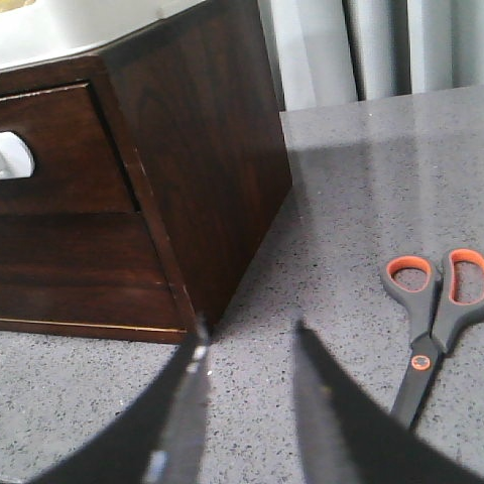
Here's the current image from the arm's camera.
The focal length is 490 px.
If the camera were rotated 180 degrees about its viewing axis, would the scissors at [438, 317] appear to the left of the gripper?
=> yes
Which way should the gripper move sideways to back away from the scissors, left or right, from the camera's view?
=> left
